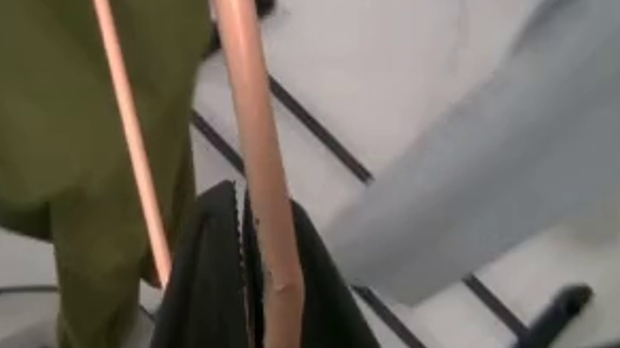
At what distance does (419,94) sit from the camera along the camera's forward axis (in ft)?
4.132

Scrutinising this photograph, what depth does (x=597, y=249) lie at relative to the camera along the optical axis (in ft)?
3.994

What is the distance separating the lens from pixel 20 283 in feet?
3.159

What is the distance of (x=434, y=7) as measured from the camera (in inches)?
52.60

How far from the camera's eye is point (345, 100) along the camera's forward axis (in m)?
1.223

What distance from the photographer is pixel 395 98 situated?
124.8cm

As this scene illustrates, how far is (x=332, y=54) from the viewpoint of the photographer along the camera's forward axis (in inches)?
49.42

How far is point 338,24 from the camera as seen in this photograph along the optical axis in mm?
1282
